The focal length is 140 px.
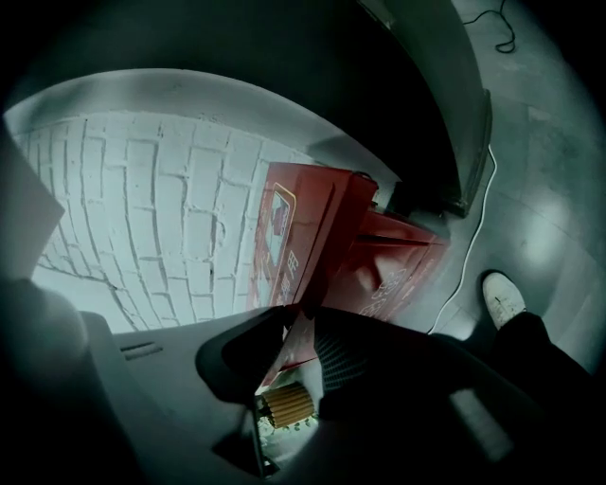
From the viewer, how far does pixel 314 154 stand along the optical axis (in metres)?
0.257

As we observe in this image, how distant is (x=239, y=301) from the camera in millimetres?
399

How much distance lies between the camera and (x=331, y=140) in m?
0.245

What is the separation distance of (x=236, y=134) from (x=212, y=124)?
0.043 metres

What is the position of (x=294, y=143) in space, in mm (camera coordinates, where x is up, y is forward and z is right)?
(175, 232, -17)

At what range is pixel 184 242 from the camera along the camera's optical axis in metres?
0.246

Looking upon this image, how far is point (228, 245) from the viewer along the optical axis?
294 millimetres

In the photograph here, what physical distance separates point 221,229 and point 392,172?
0.457m

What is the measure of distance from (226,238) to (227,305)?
243 millimetres

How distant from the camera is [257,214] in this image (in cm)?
28.3

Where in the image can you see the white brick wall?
(151, 207)

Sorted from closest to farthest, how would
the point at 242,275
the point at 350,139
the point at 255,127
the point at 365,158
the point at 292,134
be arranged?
1. the point at 255,127
2. the point at 292,134
3. the point at 350,139
4. the point at 365,158
5. the point at 242,275

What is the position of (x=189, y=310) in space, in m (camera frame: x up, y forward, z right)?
(-0.215, 0.341, -0.344)

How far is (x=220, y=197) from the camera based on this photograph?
23.6cm

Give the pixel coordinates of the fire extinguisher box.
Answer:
(407, 270)

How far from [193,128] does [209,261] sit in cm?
26.8

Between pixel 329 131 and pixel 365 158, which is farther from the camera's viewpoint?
pixel 365 158

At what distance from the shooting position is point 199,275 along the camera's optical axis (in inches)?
11.78

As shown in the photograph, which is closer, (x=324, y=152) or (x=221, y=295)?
(x=324, y=152)
